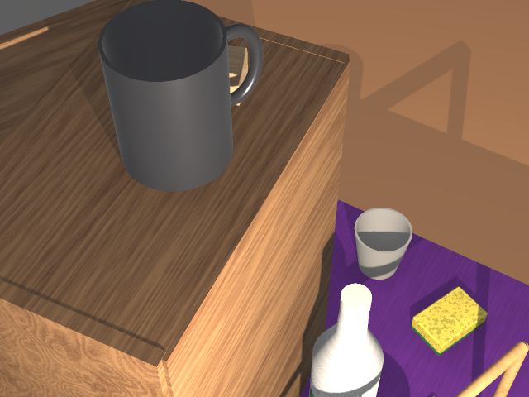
the sponge at pixel column 448, row 320 depth value = 108 cm
the point at column 453, row 333 depth value = 106 cm
the cup at pixel column 381, row 237 depth value = 117 cm
the bottle at pixel column 348, row 351 depth value = 82 cm
the mug at pixel column 178, row 111 depth value = 54 cm
the point at column 329, row 265 depth value = 93 cm
the point at column 467, row 300 distance to camera = 110 cm
